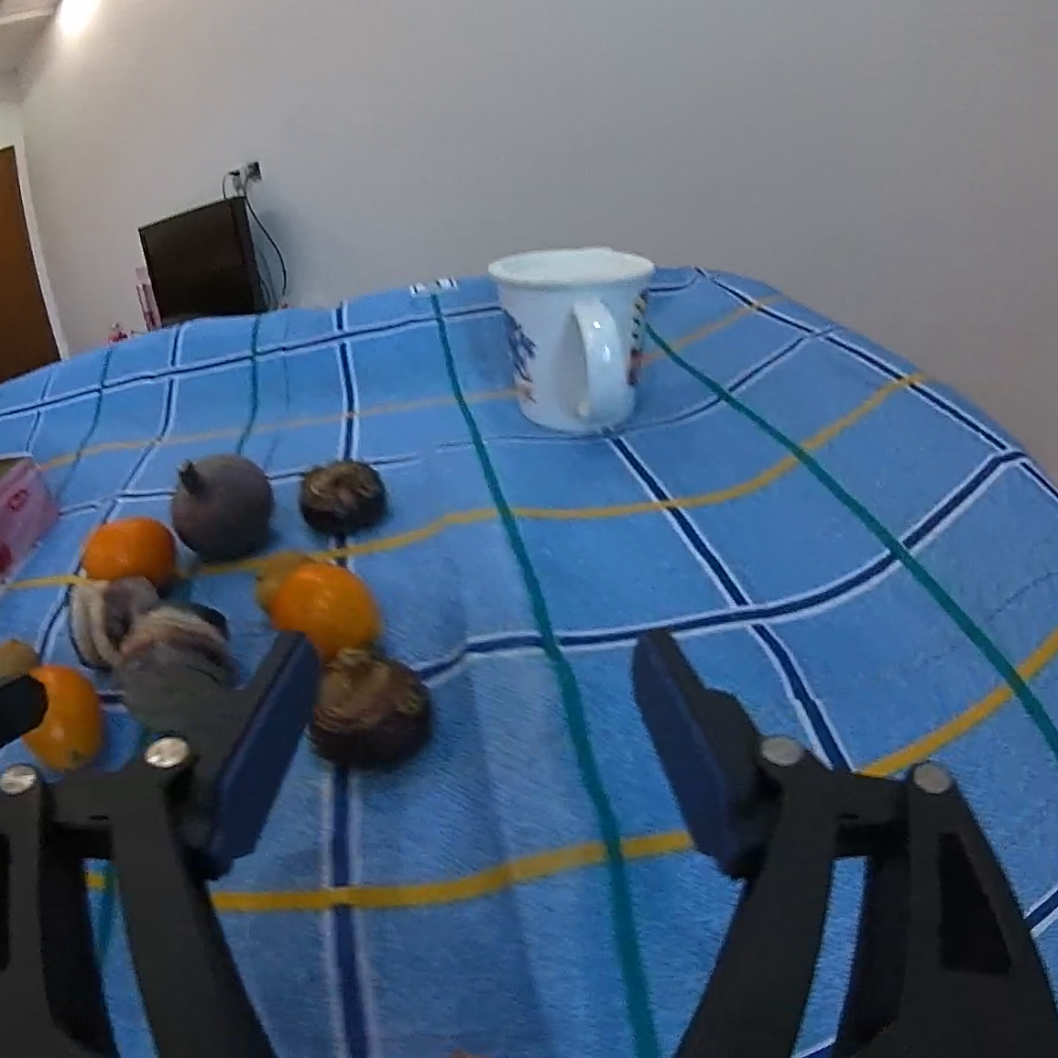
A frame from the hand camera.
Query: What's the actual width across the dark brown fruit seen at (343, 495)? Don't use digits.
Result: Four centimetres
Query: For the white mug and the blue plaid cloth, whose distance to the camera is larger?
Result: The white mug
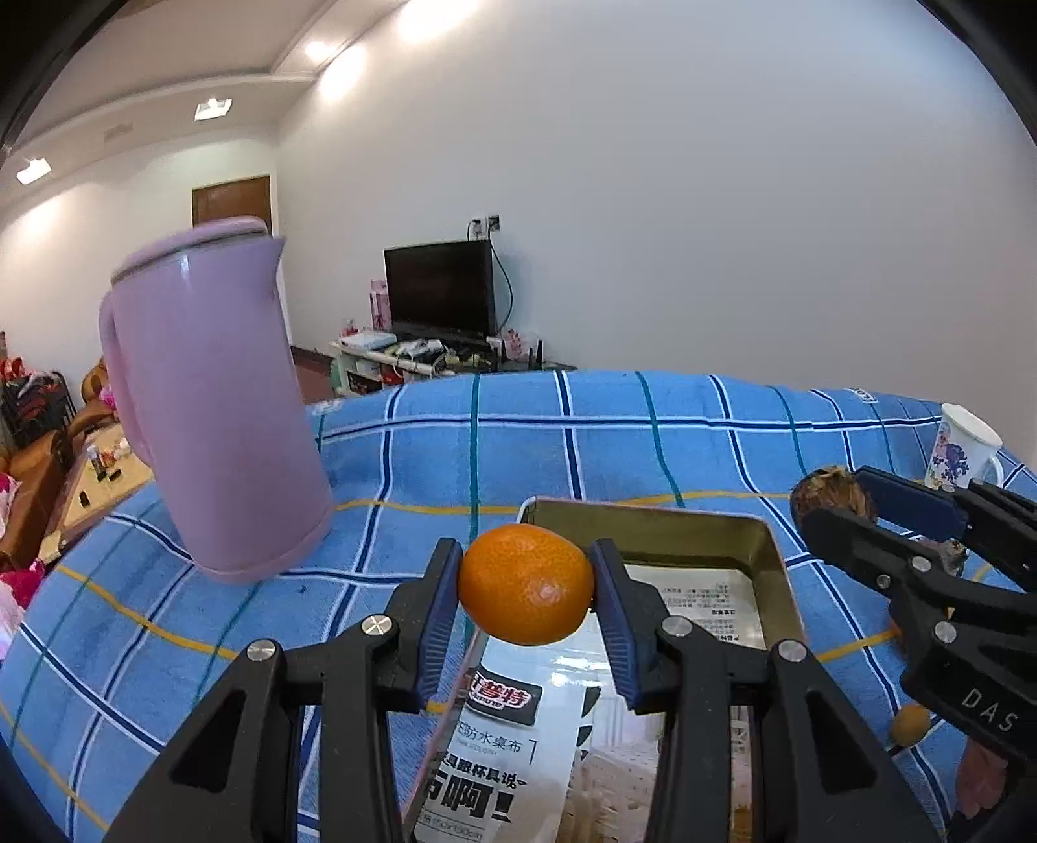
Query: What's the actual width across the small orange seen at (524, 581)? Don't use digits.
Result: Four centimetres
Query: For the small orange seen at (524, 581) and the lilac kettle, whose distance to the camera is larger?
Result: The lilac kettle
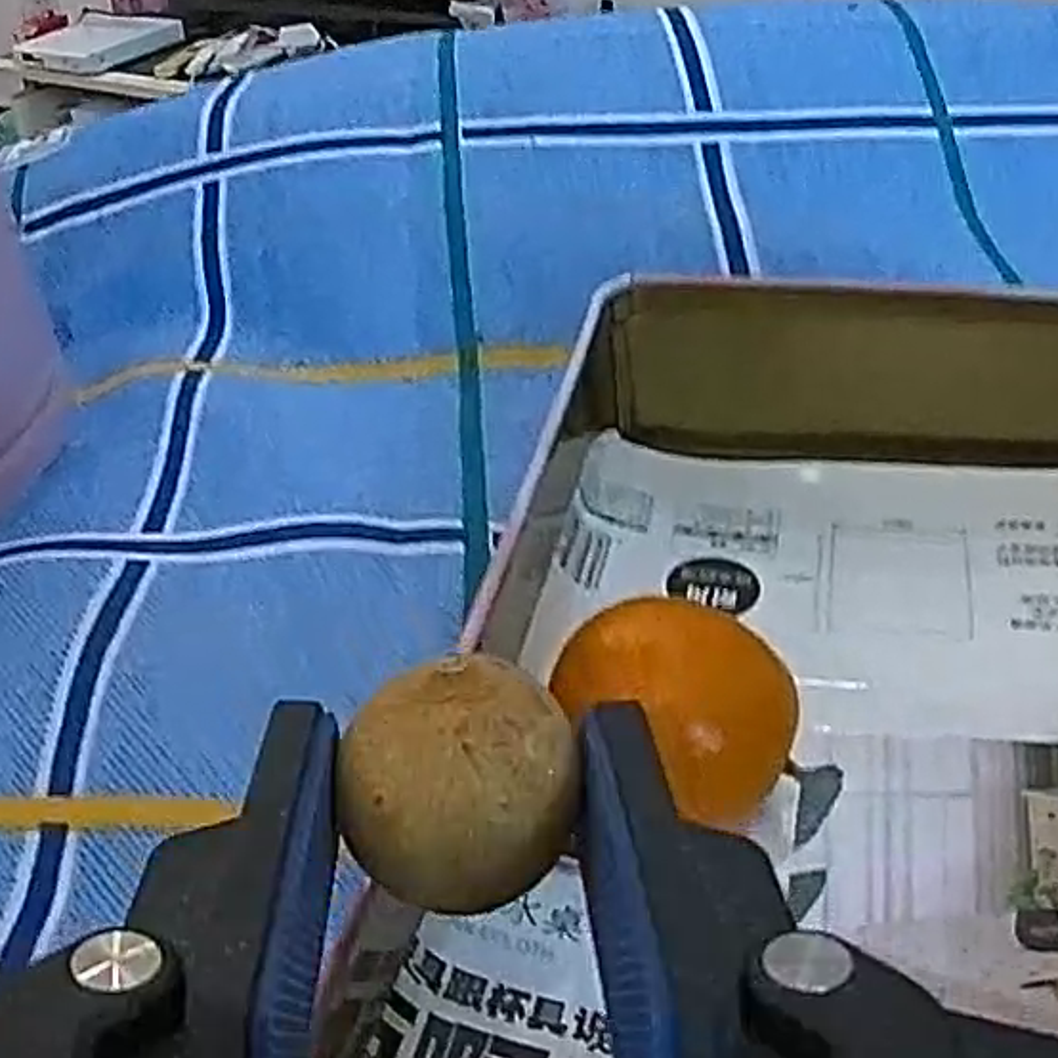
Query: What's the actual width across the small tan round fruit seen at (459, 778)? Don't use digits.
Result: Two centimetres
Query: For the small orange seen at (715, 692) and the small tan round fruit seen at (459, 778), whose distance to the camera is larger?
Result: The small orange
